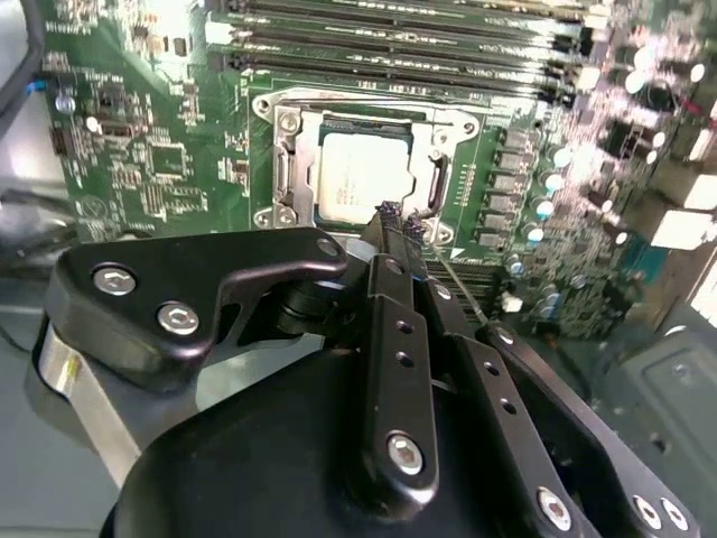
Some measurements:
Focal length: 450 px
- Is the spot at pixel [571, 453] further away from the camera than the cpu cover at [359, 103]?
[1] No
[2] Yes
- 1
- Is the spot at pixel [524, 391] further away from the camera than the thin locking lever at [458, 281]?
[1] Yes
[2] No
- 2
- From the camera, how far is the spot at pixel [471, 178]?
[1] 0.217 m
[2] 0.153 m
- 1
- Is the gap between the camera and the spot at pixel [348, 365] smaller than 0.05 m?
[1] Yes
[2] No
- 2
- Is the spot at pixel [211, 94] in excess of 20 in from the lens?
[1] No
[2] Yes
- 1
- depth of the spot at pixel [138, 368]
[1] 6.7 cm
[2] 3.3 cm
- 1
